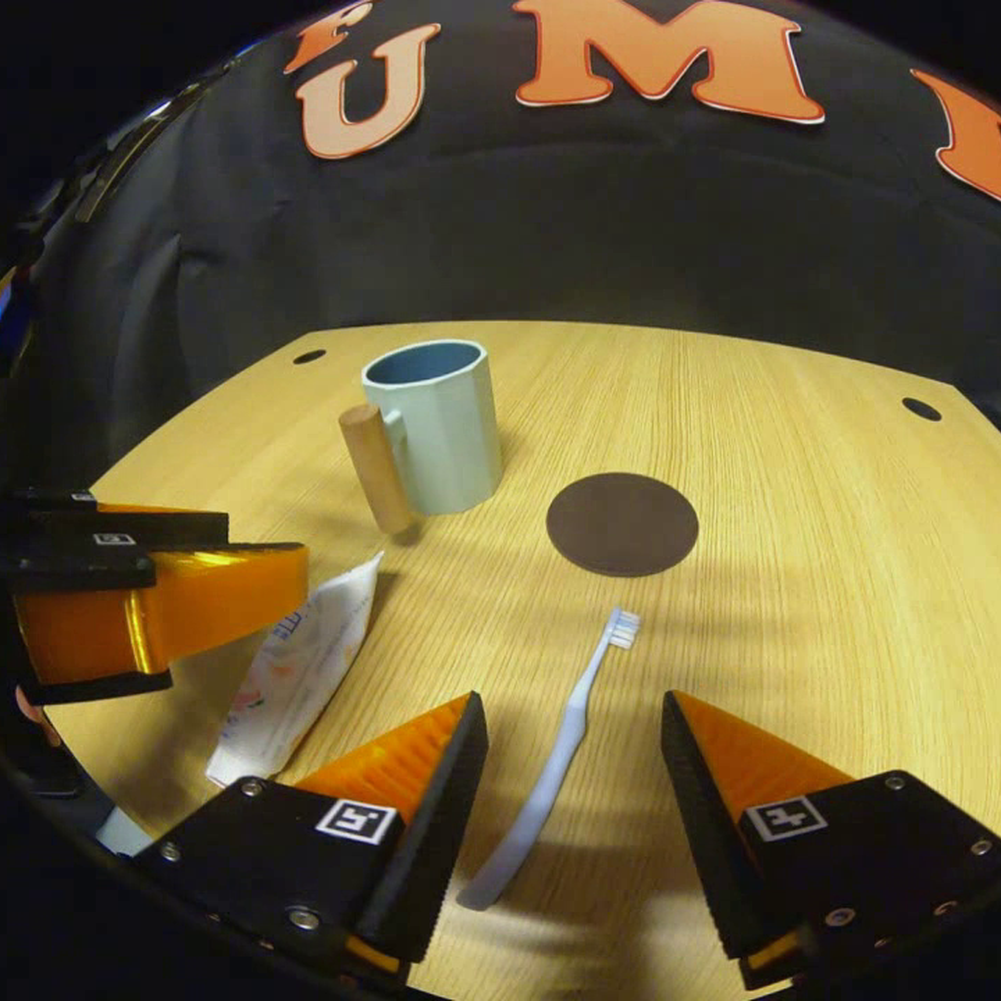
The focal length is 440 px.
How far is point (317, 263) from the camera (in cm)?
51.4
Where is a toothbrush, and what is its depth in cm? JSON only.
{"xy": [563, 751], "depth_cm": 15.3}
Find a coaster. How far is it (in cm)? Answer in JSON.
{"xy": [622, 524], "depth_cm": 25.7}
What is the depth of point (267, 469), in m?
0.30
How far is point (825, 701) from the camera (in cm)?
16.4
